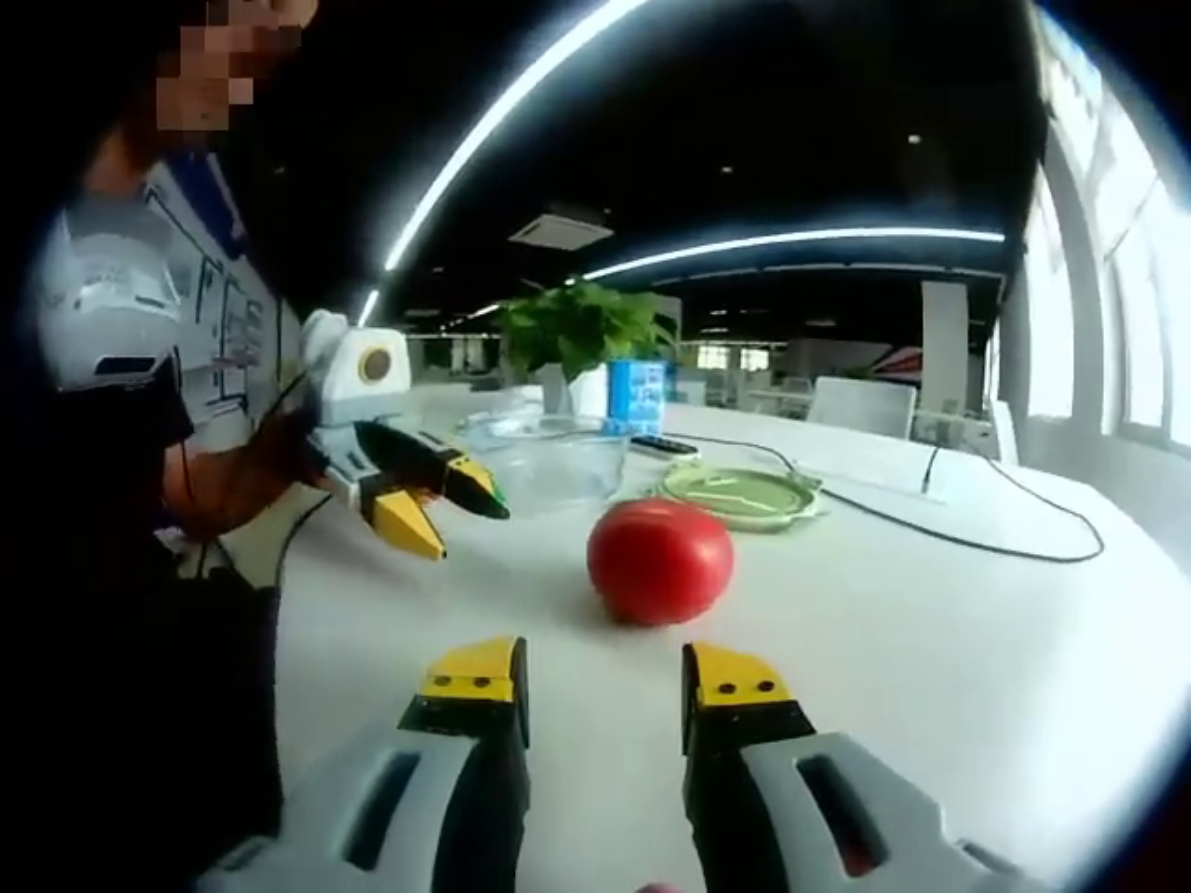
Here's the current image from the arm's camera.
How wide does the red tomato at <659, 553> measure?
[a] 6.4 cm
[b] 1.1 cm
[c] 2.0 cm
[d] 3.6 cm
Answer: [a]
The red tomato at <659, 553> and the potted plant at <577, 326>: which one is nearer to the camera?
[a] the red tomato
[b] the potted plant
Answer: [a]
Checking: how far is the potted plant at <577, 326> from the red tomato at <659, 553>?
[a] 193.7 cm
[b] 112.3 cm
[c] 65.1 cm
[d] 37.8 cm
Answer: [c]
